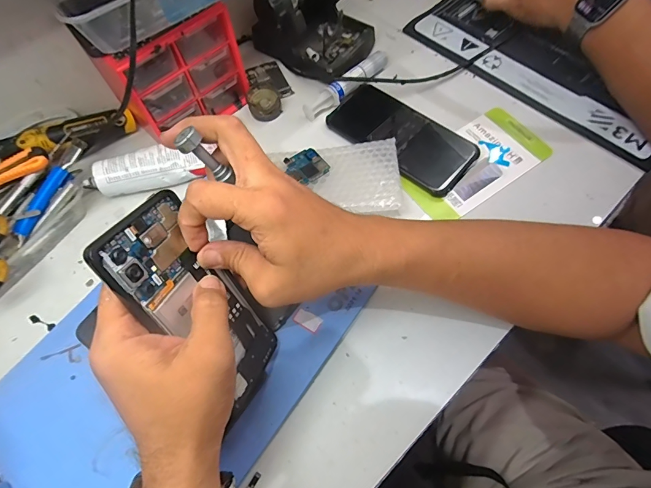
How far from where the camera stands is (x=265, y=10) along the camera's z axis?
43.1cm

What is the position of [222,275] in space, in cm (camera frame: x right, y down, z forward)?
(-7.8, 2.4, 29.1)

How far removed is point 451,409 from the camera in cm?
50.9

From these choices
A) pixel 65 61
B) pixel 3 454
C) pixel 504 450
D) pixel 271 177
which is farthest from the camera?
pixel 504 450

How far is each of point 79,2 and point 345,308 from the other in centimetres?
38.1

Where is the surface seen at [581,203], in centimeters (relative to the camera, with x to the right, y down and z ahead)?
(27.1, -4.3, 40.3)

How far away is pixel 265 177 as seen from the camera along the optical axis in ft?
0.827

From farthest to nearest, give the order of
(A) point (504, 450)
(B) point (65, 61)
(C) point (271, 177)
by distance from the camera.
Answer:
(A) point (504, 450), (B) point (65, 61), (C) point (271, 177)

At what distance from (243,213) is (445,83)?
35.8 cm

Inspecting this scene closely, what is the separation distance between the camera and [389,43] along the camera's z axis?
52.0 centimetres

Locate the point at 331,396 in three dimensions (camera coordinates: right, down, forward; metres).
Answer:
(0.005, 0.130, 0.325)

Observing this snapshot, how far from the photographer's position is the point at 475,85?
48.1 cm

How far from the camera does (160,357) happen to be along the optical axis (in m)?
0.221

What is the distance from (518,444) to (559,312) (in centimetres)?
24.6

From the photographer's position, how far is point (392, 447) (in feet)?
1.006

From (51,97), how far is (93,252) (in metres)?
0.304

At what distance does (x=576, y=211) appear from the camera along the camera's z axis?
397mm

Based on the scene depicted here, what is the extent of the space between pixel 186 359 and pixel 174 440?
45mm

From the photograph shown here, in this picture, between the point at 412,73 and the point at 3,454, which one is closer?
the point at 3,454

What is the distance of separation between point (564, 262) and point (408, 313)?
0.132 m

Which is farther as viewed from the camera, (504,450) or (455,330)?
(504,450)

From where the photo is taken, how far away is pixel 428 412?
0.318 meters

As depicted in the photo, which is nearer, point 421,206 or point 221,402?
point 221,402
